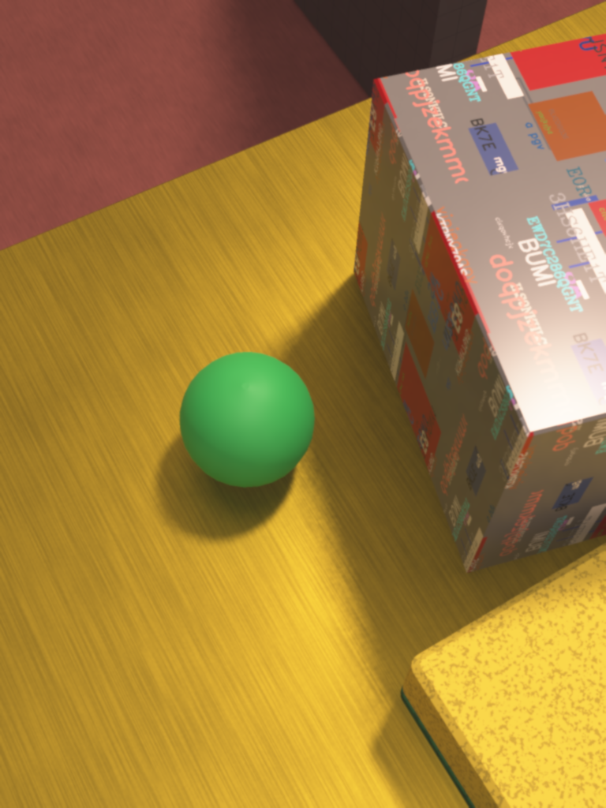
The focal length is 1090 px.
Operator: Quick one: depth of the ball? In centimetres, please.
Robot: ~30.3 cm
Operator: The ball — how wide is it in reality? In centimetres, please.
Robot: ~3.9 cm
